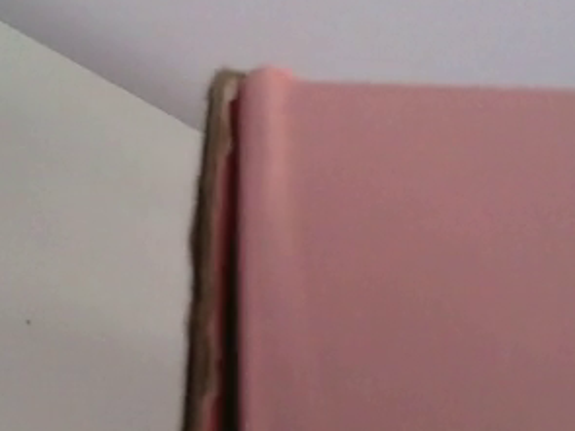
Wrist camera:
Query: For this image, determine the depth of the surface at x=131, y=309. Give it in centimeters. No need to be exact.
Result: 36 cm
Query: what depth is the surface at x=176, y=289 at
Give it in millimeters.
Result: 399 mm
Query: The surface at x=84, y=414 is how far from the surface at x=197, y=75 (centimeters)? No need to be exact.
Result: 26 cm
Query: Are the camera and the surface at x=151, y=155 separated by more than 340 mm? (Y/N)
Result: Y
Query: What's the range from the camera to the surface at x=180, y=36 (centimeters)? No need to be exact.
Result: 47 cm
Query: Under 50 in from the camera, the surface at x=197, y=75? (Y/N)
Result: Y
